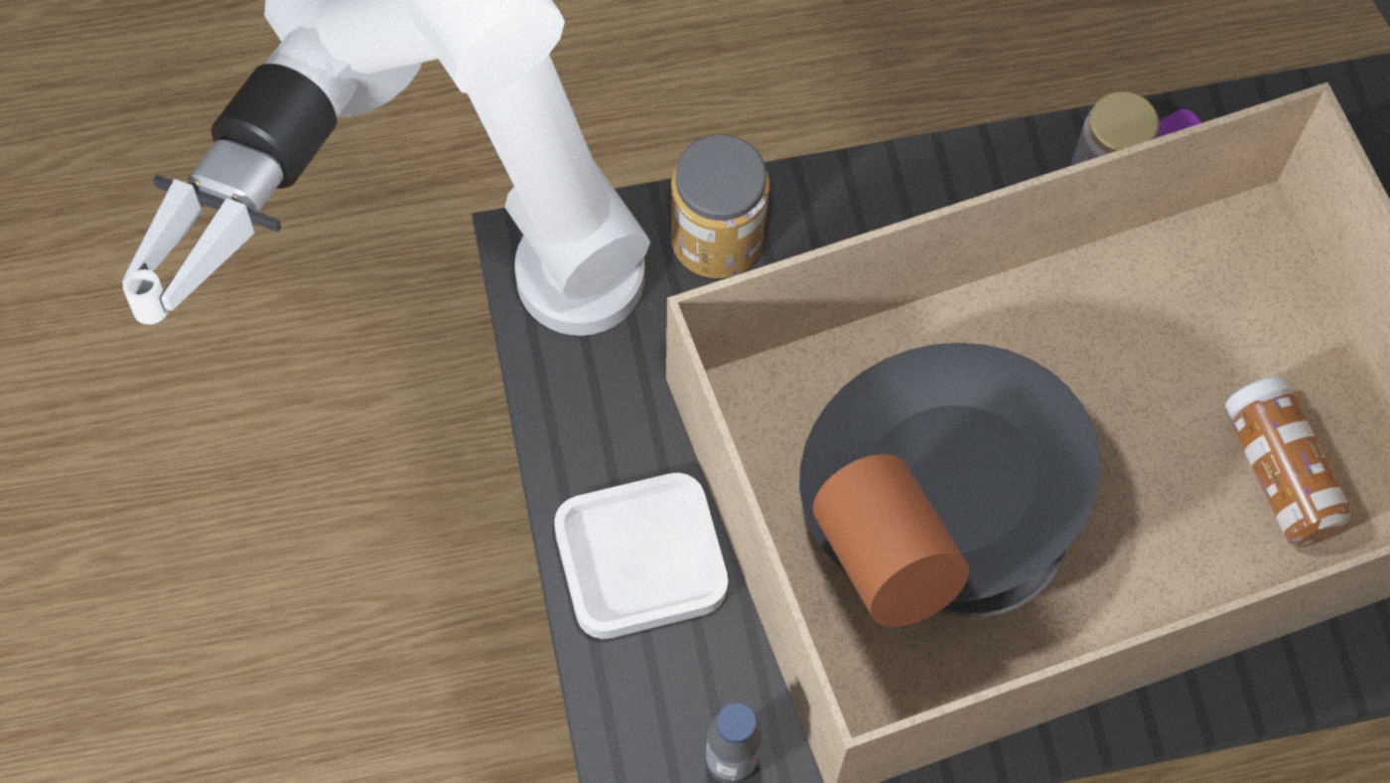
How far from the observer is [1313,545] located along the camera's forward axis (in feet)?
6.892

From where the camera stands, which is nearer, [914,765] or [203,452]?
[914,765]

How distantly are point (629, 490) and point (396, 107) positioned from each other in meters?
0.996

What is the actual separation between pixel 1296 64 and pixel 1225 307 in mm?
897

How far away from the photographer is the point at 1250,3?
9.883 feet

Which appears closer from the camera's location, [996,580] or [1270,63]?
[996,580]

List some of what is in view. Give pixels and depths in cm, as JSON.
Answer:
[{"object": "tray", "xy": [640, 555], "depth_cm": 208.6}]

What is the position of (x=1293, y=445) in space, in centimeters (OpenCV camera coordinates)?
(50.8, 4.6, 207.0)

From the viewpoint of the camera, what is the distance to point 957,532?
201.4 cm

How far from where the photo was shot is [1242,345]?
85.48 inches

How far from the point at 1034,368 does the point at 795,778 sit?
0.399 metres

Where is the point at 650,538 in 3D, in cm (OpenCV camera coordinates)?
(-3.8, 12.6, 209.3)

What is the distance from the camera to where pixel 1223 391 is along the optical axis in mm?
2154

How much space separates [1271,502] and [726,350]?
0.485 m

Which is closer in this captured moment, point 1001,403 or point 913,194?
point 1001,403

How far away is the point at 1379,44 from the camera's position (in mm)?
2993

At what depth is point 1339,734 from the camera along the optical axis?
8.730ft

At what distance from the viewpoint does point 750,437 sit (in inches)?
83.84
